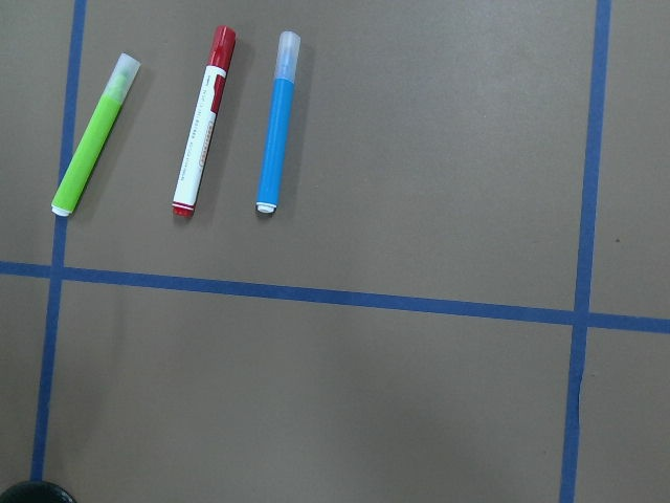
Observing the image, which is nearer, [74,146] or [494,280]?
[494,280]

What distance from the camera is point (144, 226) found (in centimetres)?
37.3

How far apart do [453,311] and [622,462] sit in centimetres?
15.3

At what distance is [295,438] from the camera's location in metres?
0.355

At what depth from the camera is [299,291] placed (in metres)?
0.359

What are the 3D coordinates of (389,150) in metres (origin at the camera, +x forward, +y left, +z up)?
(0.357, -0.040, 0.073)

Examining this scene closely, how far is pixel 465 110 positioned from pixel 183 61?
219mm

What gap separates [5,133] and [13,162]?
25 mm

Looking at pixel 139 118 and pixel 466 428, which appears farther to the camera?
pixel 139 118

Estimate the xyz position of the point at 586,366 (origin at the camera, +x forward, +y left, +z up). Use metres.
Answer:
(0.337, -0.176, -0.081)

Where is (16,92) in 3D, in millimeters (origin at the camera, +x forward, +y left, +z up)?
(388, 257, 127)

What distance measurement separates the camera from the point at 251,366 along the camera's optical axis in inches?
14.18

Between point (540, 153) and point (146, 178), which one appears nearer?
point (540, 153)

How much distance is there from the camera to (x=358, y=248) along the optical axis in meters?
0.356

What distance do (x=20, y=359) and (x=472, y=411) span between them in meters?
0.348

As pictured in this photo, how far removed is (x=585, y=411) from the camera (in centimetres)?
33.6

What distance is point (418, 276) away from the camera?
351 millimetres

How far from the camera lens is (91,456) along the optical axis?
369 millimetres

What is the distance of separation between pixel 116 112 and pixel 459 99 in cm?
26.1

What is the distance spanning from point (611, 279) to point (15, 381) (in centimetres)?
45.5

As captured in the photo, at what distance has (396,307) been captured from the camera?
352 millimetres
